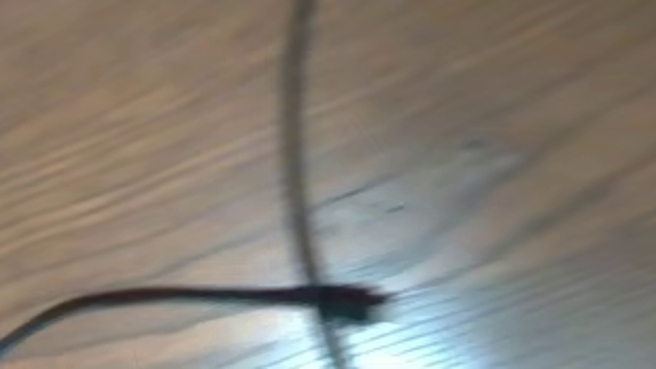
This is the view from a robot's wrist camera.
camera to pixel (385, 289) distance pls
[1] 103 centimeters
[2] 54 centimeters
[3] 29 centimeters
[3] 29 centimeters
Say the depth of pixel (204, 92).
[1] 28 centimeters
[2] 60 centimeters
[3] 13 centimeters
[1] 28 centimeters
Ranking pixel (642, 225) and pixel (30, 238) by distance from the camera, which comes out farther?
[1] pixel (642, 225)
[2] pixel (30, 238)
[2] pixel (30, 238)
